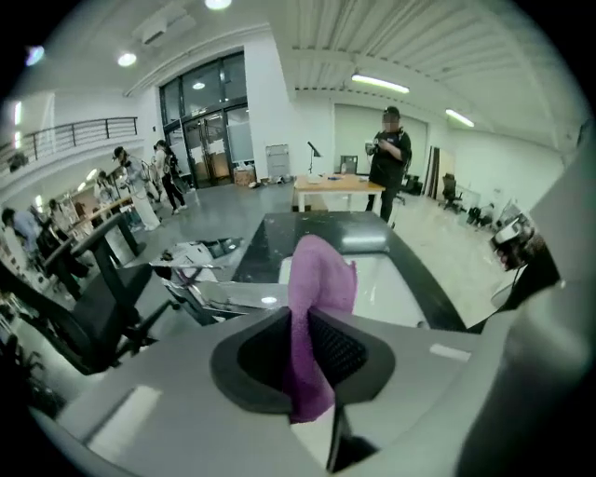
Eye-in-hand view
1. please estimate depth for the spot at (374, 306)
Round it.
0.24 m
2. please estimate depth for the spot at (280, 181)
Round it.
3.91 m
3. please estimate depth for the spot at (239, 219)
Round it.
2.21 m
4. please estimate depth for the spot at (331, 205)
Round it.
2.81 m
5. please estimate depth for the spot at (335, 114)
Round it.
3.17 m
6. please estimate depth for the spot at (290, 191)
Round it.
3.29 m
